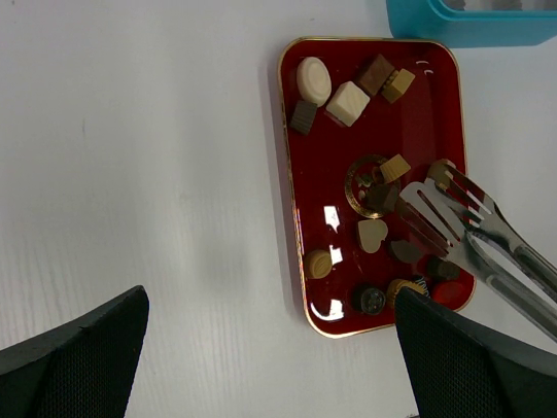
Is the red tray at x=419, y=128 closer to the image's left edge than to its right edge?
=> No
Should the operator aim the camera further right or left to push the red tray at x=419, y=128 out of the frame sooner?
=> Left
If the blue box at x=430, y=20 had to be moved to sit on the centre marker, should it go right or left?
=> Left
